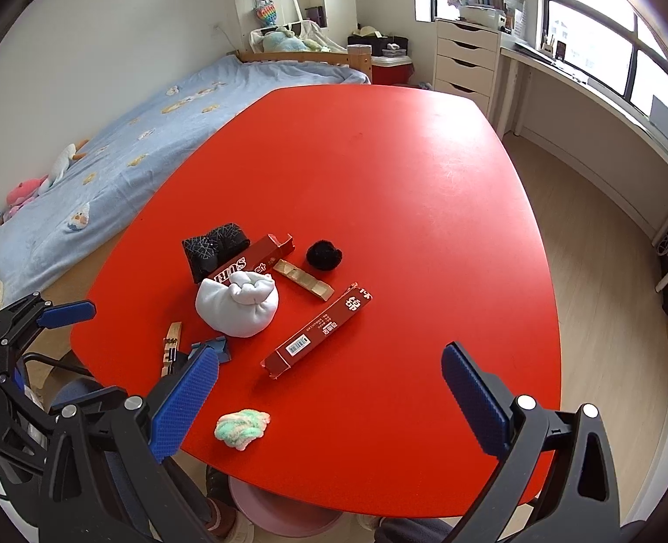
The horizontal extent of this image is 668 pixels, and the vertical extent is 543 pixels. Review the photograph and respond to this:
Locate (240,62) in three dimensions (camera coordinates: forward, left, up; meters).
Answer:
(1.155, 0.547, 1.239)

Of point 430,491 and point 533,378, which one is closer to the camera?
point 430,491

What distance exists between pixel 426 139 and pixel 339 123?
0.147m

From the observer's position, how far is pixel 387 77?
151.3cm

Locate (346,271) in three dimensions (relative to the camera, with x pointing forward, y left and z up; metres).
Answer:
(0.228, -0.011, 0.000)

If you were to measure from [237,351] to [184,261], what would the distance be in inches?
4.86

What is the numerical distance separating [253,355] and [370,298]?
0.098 meters

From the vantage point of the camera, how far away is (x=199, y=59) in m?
1.109

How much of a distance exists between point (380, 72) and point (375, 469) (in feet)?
6.615

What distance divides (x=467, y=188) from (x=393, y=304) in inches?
7.28

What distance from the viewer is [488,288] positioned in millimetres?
204

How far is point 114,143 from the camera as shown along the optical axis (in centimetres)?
79.3

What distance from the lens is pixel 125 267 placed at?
25.6 centimetres

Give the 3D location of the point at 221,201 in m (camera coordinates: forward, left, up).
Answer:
(0.301, 0.137, 0.086)

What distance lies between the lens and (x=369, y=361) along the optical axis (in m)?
0.181

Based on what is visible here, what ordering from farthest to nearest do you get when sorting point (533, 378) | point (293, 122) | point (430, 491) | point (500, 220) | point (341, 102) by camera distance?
1. point (341, 102)
2. point (293, 122)
3. point (500, 220)
4. point (533, 378)
5. point (430, 491)

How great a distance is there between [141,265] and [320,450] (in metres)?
0.270

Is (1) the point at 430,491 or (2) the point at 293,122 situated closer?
(1) the point at 430,491

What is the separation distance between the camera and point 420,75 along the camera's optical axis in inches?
62.28

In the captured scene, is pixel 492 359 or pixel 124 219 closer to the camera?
pixel 492 359

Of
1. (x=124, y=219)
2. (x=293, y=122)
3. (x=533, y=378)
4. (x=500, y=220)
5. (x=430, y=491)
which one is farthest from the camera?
(x=124, y=219)

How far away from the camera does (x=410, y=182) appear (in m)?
0.292

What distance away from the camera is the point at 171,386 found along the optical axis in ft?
0.243
